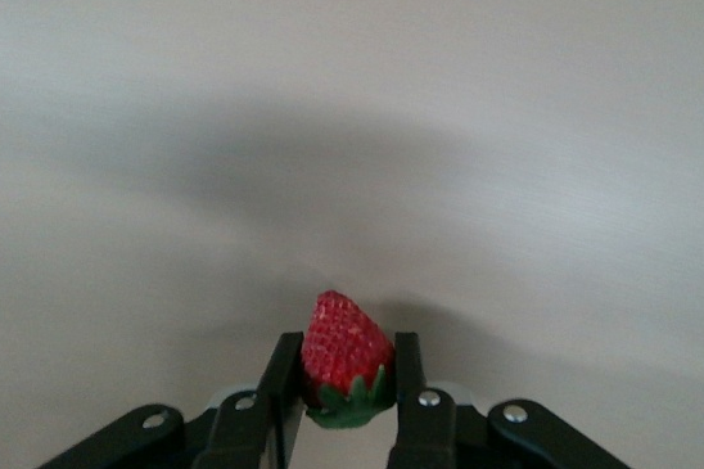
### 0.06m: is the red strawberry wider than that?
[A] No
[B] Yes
[A]

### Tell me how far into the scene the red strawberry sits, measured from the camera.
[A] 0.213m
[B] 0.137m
[B]

